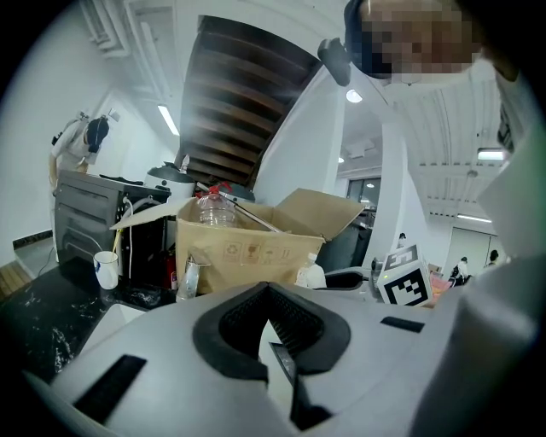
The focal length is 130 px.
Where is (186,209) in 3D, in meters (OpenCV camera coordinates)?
(-0.354, -0.038, 0.481)

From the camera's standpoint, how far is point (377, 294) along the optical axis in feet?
0.479

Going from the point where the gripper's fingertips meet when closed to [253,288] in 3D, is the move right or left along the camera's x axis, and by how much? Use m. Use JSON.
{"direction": "left", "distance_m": 0.022}

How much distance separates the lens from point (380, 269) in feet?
0.539

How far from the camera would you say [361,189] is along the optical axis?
5408mm

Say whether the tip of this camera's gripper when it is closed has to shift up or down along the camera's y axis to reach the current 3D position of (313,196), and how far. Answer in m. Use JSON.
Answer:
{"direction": "up", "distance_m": 0.193}

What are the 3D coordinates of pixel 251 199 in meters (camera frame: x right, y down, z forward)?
(-0.231, -0.224, 1.470)

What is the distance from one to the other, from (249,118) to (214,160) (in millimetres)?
878

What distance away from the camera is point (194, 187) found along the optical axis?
137.3 centimetres

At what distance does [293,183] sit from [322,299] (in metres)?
1.145

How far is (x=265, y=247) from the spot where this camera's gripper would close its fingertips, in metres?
0.301

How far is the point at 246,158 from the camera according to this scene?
1.860 m

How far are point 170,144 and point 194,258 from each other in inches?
152.51

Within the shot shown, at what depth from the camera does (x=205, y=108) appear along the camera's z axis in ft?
3.844

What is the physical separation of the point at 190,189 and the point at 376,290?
1593 mm

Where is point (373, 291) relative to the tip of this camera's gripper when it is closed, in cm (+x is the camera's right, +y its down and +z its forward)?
(15.5, 6.3, 4.7)

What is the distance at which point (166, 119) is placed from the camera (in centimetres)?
170.6

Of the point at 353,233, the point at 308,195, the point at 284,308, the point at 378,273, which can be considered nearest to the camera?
the point at 284,308

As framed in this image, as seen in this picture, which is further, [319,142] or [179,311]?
[319,142]

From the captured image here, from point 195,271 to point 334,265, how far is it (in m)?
1.034

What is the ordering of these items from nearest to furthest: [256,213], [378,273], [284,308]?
[284,308] < [378,273] < [256,213]

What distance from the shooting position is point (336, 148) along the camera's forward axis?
795 mm

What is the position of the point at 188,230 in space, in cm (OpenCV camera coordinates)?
(-23.7, 3.5, 32.9)

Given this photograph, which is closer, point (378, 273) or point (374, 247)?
point (378, 273)

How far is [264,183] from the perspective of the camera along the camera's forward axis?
6.237 ft

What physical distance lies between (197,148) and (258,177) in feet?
3.839
